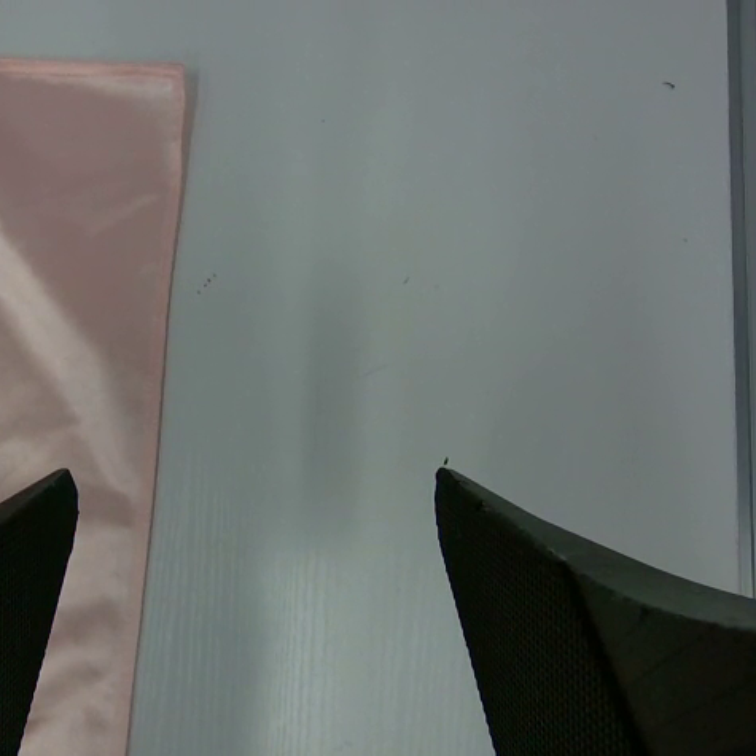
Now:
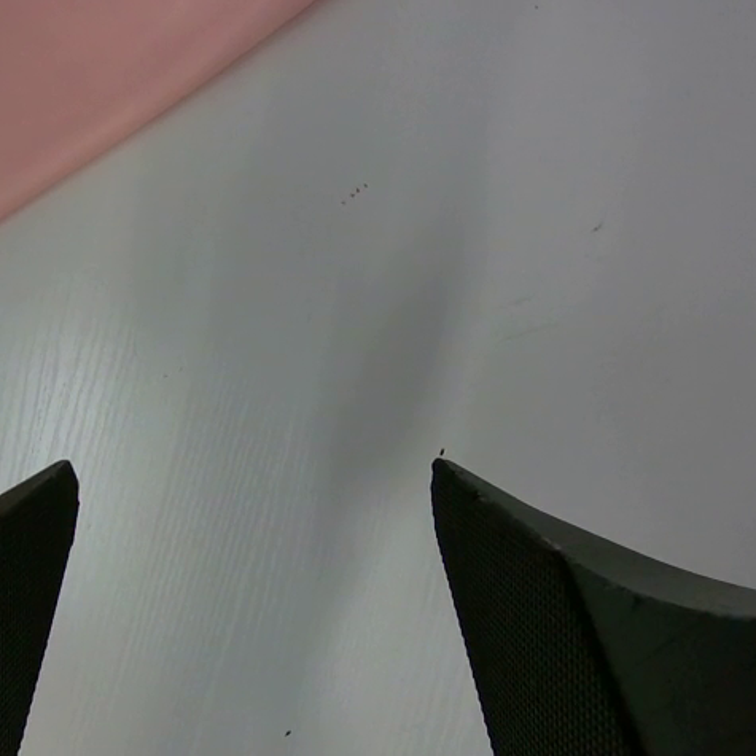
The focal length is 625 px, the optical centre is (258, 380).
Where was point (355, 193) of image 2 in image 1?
[206, 281]
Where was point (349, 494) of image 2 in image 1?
[248, 538]
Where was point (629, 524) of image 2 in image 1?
hidden
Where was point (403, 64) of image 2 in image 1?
[226, 173]
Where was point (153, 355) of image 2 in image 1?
[53, 449]
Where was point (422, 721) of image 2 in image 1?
[353, 733]
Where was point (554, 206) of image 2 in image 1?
[369, 266]
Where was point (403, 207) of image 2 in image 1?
[248, 286]
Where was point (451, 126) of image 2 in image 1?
[274, 216]
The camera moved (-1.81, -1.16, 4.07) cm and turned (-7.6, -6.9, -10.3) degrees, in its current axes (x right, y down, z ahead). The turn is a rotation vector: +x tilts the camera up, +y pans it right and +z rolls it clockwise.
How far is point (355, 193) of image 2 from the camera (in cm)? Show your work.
Same point in image 1: (206, 281)
Lens distortion: small
Corrected for the turn = (206, 281) rotated by (7.6, 6.9, 10.3) degrees = (307, 193)
Disparity in x = 307 - 355 = -48 px
Pixels from centre = 307 - 258 = 49 px
Depth = (focal length * move right - pixels from centre * move ahead) / disparity = (625 * (-1.81) - 49 * 4.07) / (-48) = (-1131.25 - 199.43) / (-48) = -1330.68 / (-48) = 27.7 cm
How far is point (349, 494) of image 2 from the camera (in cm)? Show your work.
Same point in image 1: (248, 538)
Lens distortion: small
Corrected for the turn = (248, 538) rotated by (7.6, 6.9, 10.3) degrees = (302, 455)
Disparity in x = 302 - 349 = -47 px
Pixels from centre = 302 - 258 = 44 px
Depth = (focal length * move right - pixels from centre * move ahead) / disparity = (625 * (-1.81) - 44 * 4.07) / (-47) = (-1131.25 - 179.08) / (-47) = -1310.33 / (-47) = 27.9 cm
